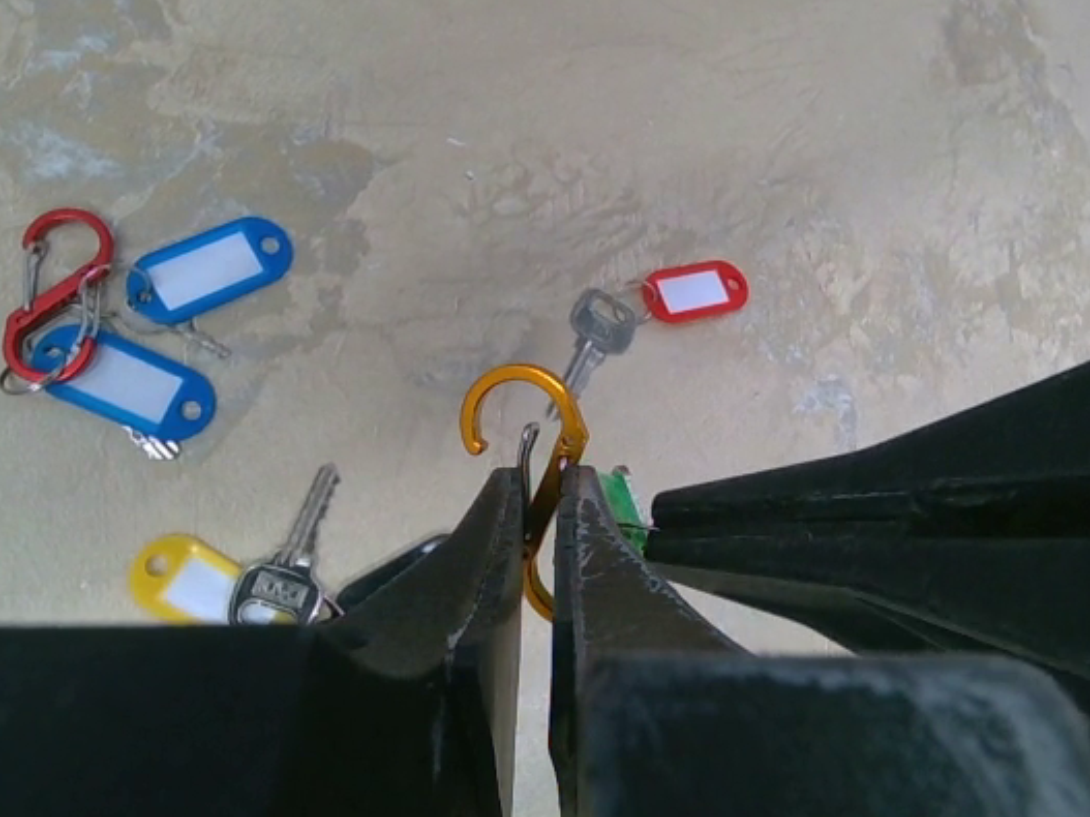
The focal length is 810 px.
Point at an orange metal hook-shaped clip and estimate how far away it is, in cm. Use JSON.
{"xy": [573, 435], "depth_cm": 14.4}
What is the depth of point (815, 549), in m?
0.110
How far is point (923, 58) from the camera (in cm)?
39.9
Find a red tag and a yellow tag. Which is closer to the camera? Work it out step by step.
Red tag: pixel (708, 290), depth ≈ 31.6 cm
Yellow tag: pixel (183, 580), depth ≈ 22.8 cm
Comparison: 22.8 < 31.6
Closer: yellow tag
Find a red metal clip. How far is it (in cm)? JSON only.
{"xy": [40, 307], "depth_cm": 22.0}
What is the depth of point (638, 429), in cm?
29.9
